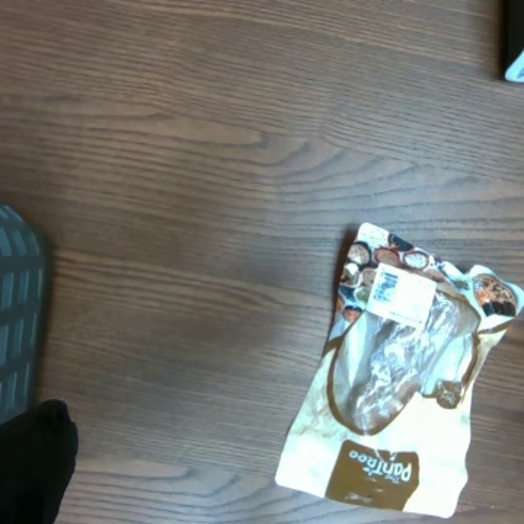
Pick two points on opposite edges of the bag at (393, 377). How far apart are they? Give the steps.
Actual size ≈ 13.3 cm
Edge pixels: (322, 353), (471, 404)
Apparent size = √((471 - 322)² + (404 - 353)²) = 157 px
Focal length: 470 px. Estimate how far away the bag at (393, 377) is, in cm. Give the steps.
Distance from the camera = focal length · actual size / apparent size = 470 · 13.3 / 157 = 39.8 cm
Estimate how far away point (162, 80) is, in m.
0.378
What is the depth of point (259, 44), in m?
0.383
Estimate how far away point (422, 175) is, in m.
0.398
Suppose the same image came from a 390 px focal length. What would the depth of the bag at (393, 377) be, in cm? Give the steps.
Distance from the camera = focal length · actual size / apparent size = 390 · 13.3 / 157 = 33.0 cm
